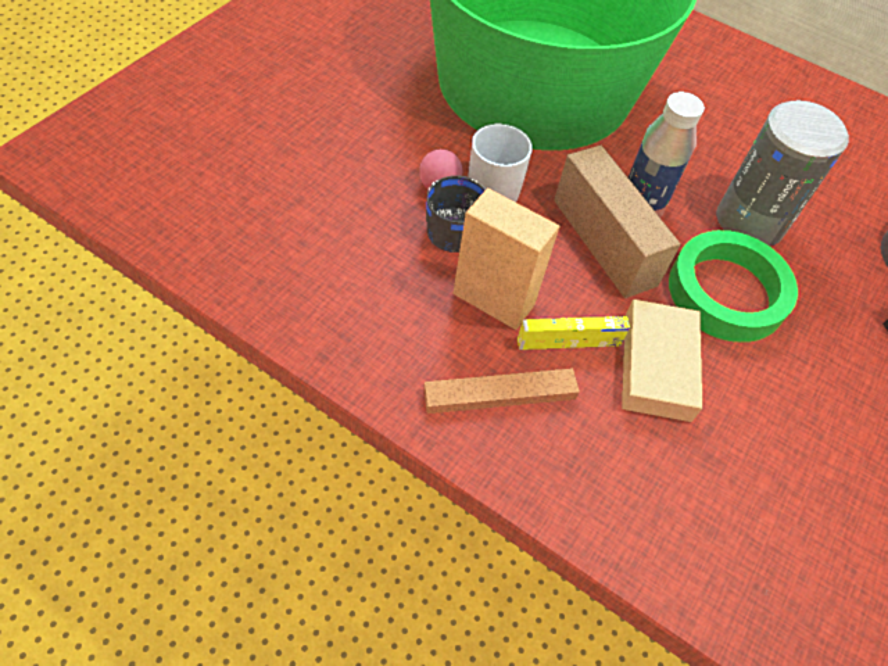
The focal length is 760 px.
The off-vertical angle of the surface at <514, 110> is 10 degrees.
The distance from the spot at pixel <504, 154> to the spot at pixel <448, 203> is 72mm.
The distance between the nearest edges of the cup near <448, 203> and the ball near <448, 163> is 9mm.
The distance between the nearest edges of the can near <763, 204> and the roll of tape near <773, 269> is 8mm.
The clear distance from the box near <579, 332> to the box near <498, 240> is 9mm.
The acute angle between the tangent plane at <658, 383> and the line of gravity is 90 degrees.
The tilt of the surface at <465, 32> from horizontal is 81 degrees.
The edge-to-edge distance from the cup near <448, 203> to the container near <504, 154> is 8mm.
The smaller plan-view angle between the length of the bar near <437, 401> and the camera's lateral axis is 9 degrees.
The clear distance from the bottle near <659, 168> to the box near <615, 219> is 21mm.
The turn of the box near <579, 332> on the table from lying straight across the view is 5 degrees.
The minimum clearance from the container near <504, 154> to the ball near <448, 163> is 6mm.
